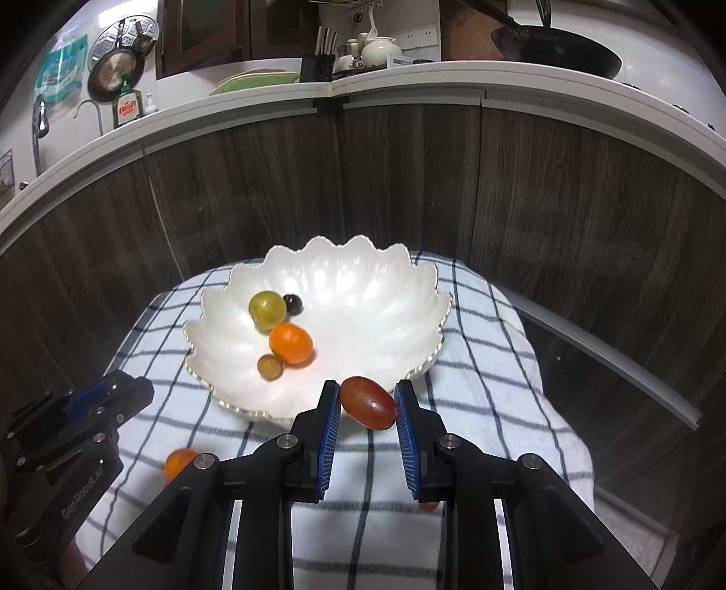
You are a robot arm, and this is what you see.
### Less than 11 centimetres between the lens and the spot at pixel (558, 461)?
no

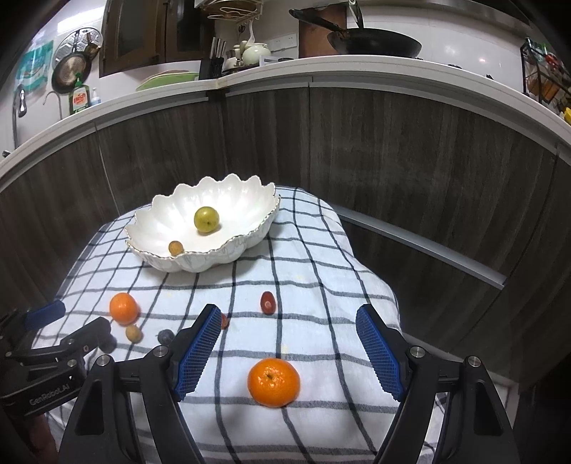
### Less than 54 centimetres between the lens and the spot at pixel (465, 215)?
yes

